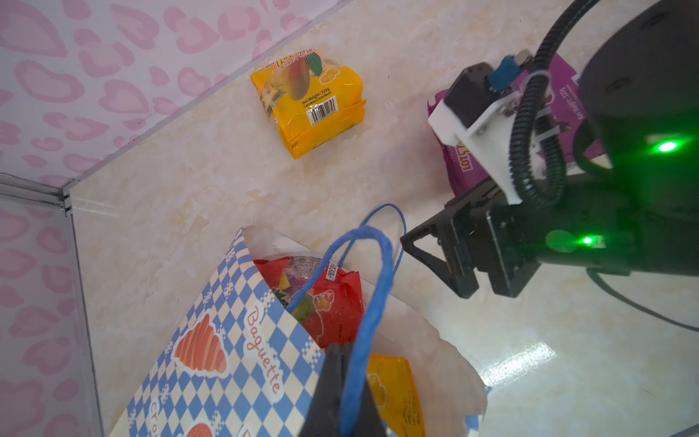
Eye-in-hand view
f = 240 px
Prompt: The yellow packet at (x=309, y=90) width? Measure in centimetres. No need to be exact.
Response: Around 13 cm, I'd say.

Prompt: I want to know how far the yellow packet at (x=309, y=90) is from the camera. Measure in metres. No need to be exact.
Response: Approximately 0.34 m.

